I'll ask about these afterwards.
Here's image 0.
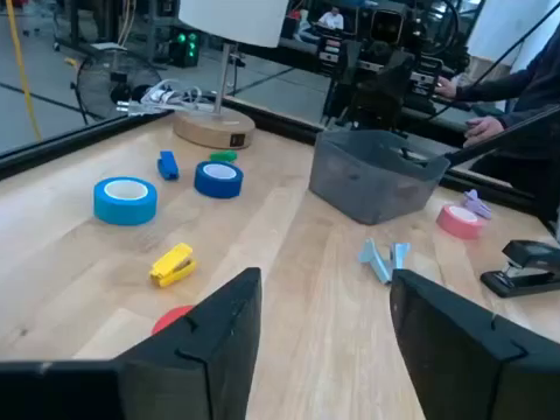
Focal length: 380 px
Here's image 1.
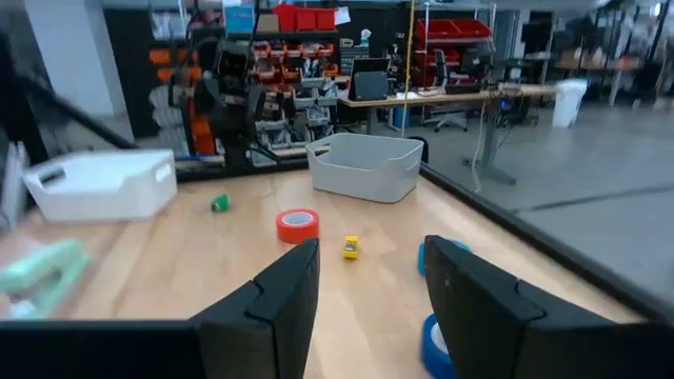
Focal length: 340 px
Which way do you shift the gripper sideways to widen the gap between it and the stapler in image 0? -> Left
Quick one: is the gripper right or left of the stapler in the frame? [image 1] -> Right
